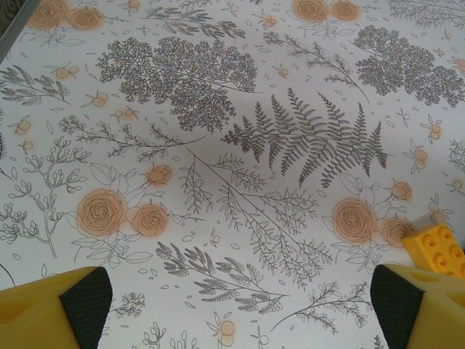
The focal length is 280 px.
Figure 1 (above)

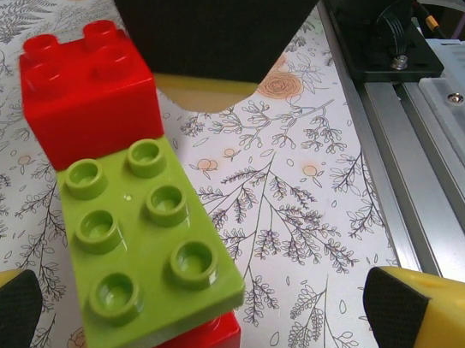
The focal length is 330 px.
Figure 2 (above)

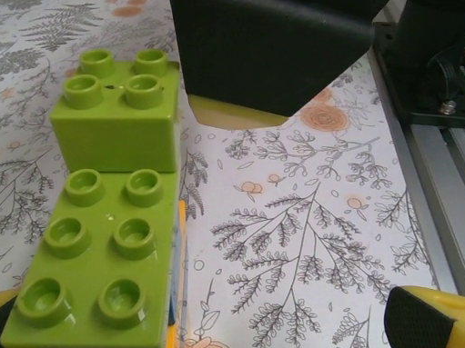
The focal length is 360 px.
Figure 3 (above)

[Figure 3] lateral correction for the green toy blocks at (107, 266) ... Left: 0.023 m.
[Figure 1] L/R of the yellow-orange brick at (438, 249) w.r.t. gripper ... Right.
